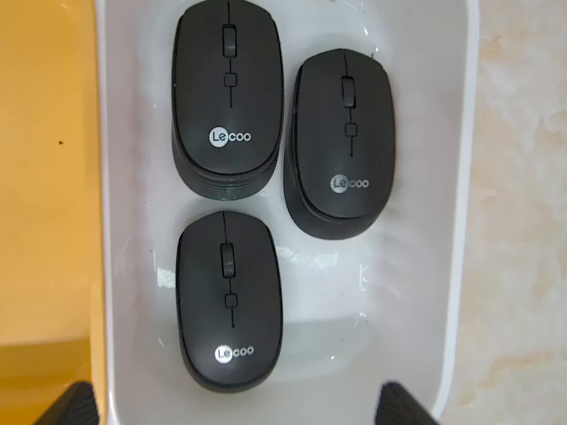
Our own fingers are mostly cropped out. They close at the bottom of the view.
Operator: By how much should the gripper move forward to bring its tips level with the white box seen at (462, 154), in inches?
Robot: about 4.1 in
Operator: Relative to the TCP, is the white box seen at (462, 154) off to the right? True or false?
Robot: true
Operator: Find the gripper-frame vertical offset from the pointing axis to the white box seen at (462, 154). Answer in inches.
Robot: 0.8 in up
